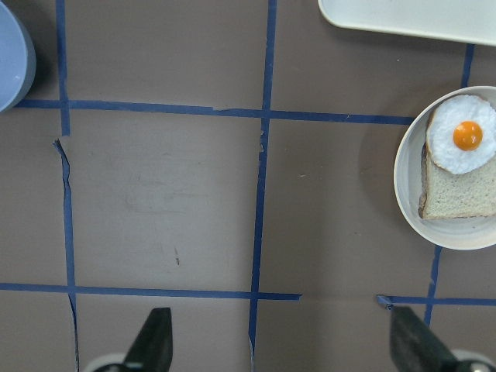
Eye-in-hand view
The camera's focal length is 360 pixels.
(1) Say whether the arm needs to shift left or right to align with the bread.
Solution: right
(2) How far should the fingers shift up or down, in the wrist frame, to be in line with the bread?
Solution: 1.5 centimetres up
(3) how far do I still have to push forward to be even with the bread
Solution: 28.7 centimetres
